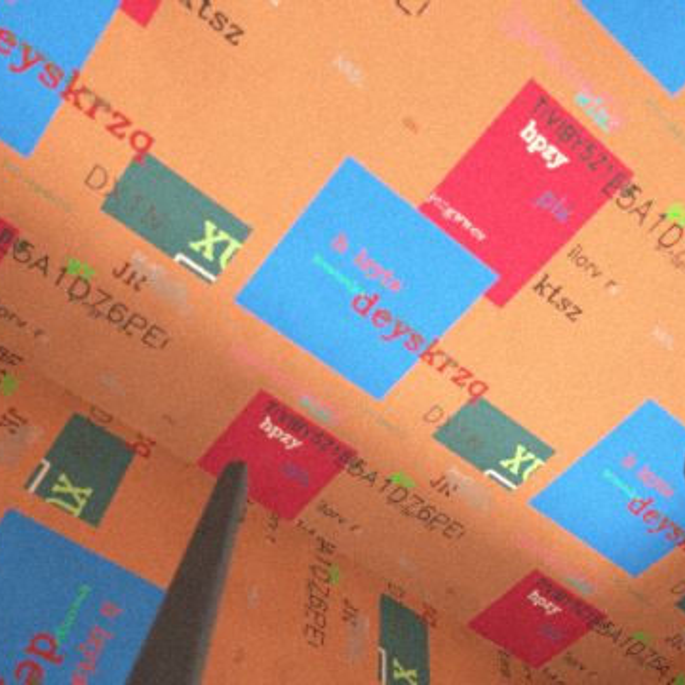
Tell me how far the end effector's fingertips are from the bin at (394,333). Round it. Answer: 5 cm.
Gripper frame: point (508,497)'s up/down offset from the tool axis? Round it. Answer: Down 5 cm.
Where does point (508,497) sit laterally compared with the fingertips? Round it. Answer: Right 2 cm.
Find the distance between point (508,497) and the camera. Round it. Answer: 18 cm.
